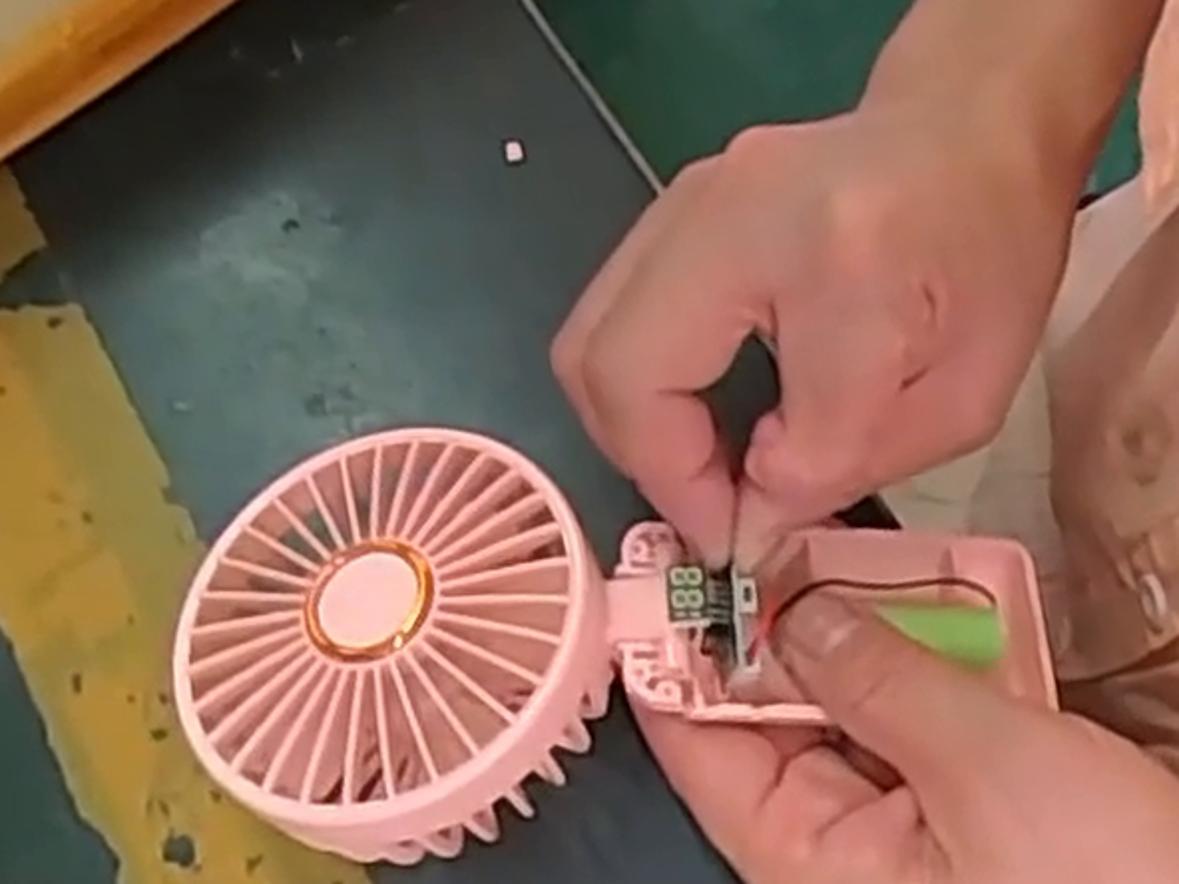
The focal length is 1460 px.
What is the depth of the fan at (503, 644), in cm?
30.7
